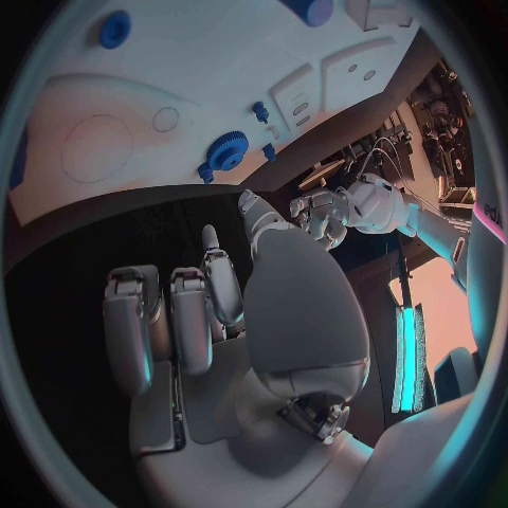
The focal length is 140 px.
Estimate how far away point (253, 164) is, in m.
0.285
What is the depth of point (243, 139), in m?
0.165
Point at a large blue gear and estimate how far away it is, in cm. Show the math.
Location: (227, 152)
Edges: (211, 168), (244, 135)
Size in pixels = √((244 − 211)² + (168 − 135)²) = 47 px
Actual size ≈ 5.8 cm
Distance from the camera = focal length × actual size ÷ size in pixels = 140 × 5.8 ÷ 47 = 17.3 cm
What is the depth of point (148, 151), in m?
0.105
